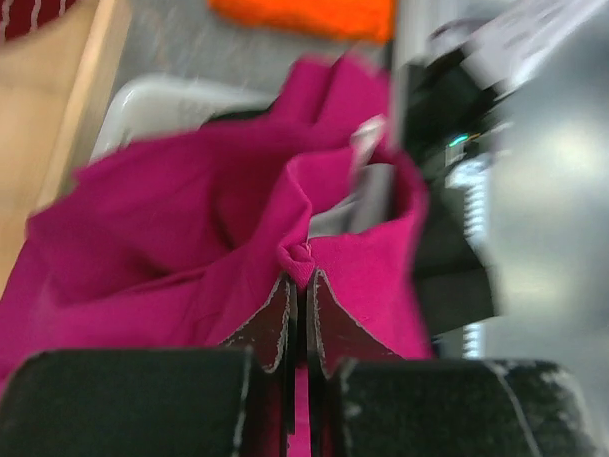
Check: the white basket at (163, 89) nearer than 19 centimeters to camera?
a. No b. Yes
a
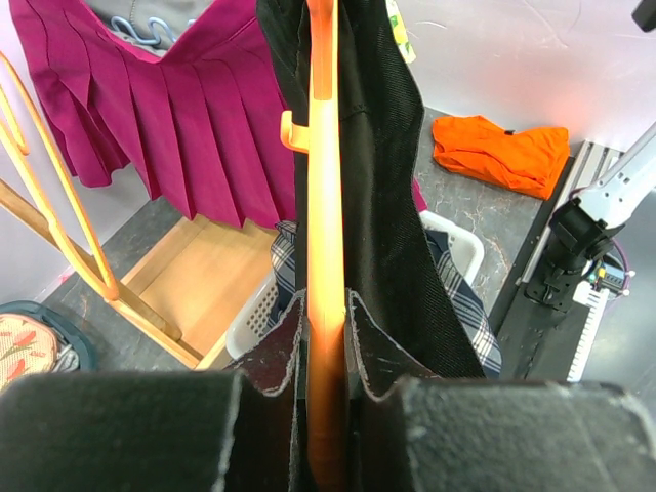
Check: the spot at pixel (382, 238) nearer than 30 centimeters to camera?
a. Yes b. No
a
